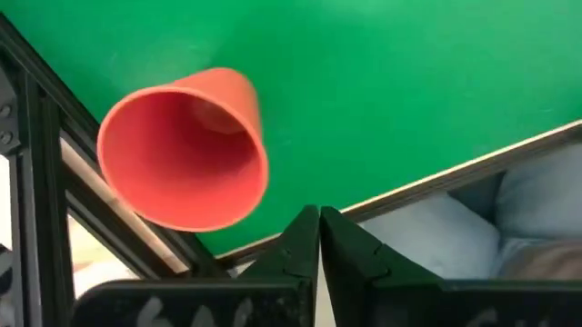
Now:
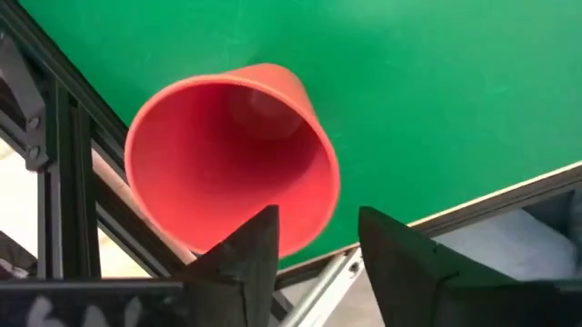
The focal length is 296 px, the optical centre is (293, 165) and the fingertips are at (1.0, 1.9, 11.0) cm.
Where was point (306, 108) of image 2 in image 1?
[247, 115]
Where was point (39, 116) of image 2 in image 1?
[10, 105]
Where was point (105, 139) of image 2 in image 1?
[73, 129]
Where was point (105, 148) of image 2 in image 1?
[73, 137]
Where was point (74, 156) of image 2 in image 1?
[44, 142]
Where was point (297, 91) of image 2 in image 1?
[244, 97]
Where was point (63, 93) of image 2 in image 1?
[32, 84]
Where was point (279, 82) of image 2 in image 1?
[225, 89]
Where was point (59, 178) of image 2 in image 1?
[31, 162]
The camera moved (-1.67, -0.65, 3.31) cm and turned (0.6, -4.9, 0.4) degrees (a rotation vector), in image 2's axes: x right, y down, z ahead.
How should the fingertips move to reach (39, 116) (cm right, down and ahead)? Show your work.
Same point in image 1: (10, 105)
Lens distortion: small
Without the rotation = (10, 105) rotated by (-0.6, 4.9, -0.4) degrees = (55, 114)
Shift in x = 55 - 39 = 16 px
Pixels from centre = 55 - 293 = -238 px
Depth = (focal length * move right - pixels from centre * move ahead) / shift = (296 * (-1.67) - (-238) * 3.31) / 16 = (-494.32 - (-787.78)) / 16 = 293.46 / 16 = 18.3 cm
Right of the camera ≈ -15.9 cm
Down from the camera ≈ -3.1 cm
Offset = (right, down, depth) - fingertips = (-15.9, -3.1, 18.3) - (1.0, 1.9, 11.0) = (-16.9, -5.0, 7.3) cm
Would closing now pinch that exact spot? no
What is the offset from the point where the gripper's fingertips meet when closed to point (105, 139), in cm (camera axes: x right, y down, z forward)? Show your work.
Same point in image 1: (73, 129)
Lens distortion: small
Without the rotation = (73, 129) rotated by (-0.6, 4.9, -0.4) degrees = (110, 135)
Shift in x = 110 - 105 = 5 px, too small to triangulate
Depth ≈ 23.2 cm
Right of the camera ≈ -15.0 cm
Down from the camera ≈ -2.1 cm
Offset = (right, down, depth) - fingertips = (-15.0, -2.1, 23.2) - (1.0, 1.9, 11.0) = (-16.0, -4.0, 12.2) cm
Would closing now pinch that exact spot? no
